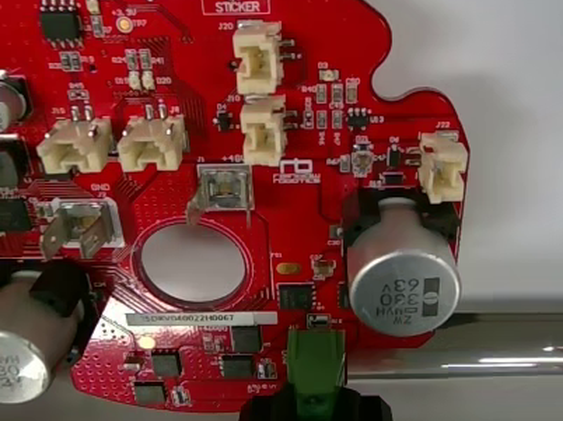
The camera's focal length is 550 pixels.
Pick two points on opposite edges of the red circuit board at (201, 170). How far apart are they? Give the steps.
Physical size ≈ 7.2 cm
Endpoints: (27, 170), (416, 170)
Size in pixels = 416 − 27 = 389 px
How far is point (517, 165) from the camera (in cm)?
11.2
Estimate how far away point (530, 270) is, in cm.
12.7
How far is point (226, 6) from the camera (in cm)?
8.8
